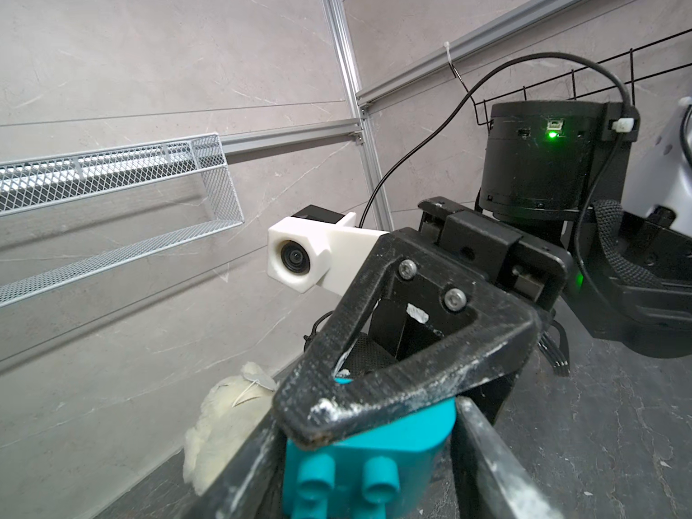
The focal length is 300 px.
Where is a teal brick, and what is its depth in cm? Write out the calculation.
Location: (361, 460)
Edges: (281, 500), (434, 461)
Span in pixels = sqrt((434 - 281)**2 + (500 - 461)**2) = 158 px
Actual span ~ 4.0 cm
Depth = focal length * actual span / span in pixels = 300 * 4.0 / 158 = 7.6 cm
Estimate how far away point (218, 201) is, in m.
0.51
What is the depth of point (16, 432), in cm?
38.2
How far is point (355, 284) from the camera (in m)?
0.11
